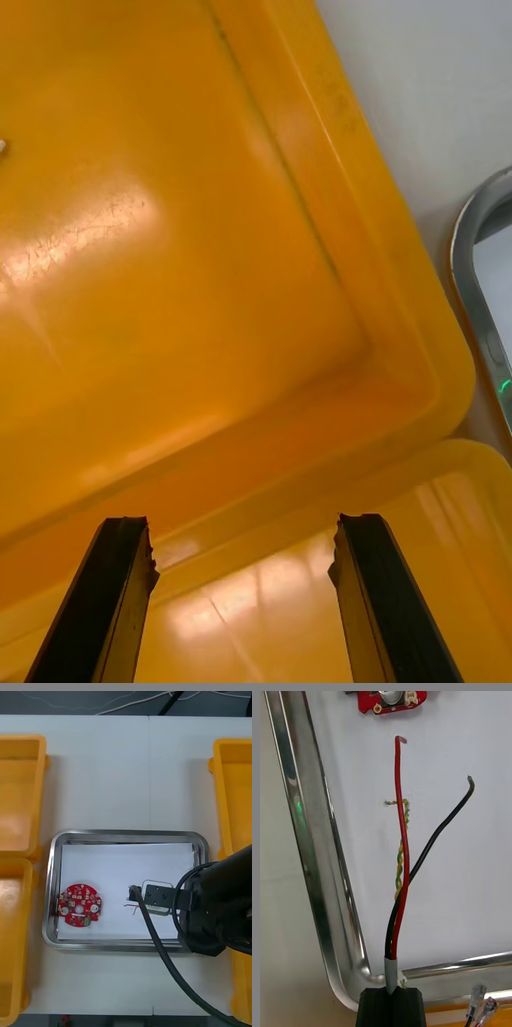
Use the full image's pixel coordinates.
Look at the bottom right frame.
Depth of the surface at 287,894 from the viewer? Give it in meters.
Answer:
Looks like 0.229 meters.
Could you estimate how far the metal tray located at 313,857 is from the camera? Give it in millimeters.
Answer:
191 millimeters or so.
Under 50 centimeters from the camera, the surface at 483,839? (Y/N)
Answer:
Y
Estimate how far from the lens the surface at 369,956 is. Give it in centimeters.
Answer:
Close to 22.6 centimeters.
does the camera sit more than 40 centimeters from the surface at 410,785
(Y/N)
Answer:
N
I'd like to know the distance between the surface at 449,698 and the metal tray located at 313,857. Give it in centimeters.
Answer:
Just about 15.6 centimeters.
